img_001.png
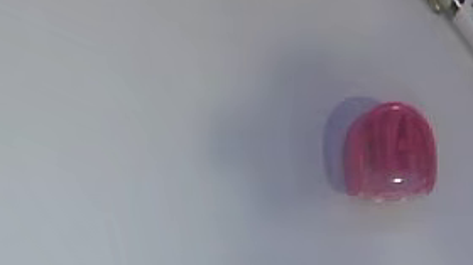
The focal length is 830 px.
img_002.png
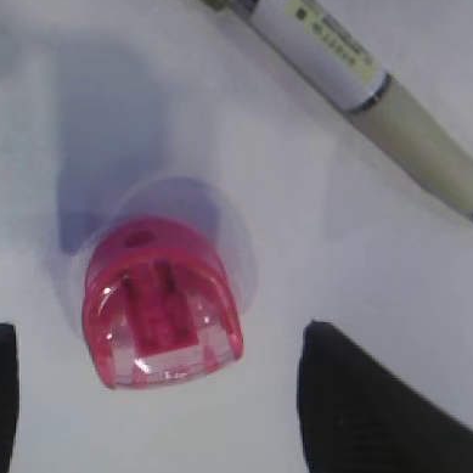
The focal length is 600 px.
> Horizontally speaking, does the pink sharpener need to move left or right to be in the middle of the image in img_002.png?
Right
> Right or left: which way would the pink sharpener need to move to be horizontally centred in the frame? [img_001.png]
Left
